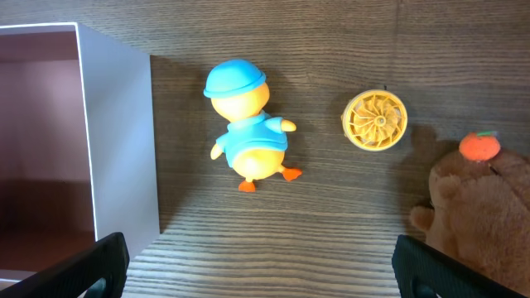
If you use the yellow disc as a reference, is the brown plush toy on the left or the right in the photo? right
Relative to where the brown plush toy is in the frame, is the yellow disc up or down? up
